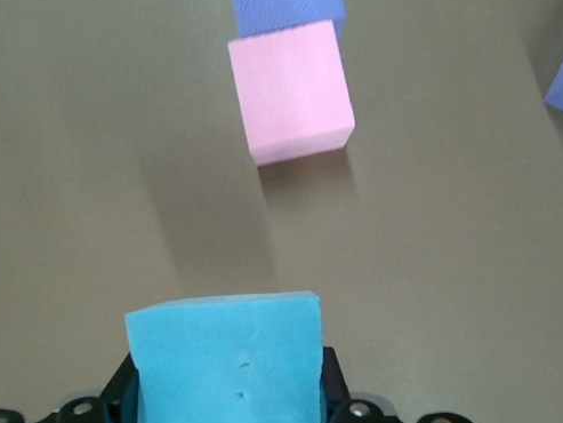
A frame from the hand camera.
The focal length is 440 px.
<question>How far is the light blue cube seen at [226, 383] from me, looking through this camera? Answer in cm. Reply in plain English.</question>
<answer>Its depth is about 13.3 cm.</answer>
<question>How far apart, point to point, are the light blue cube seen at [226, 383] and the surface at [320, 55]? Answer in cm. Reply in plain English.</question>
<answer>About 18.0 cm.</answer>
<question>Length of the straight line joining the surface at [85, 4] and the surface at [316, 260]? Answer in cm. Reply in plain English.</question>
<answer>About 24.6 cm.</answer>
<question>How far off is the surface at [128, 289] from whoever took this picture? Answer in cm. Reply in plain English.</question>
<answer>It's 30.2 cm away.</answer>
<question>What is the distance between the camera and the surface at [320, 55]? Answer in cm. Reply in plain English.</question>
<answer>The surface at [320, 55] sits about 24.3 cm away.</answer>
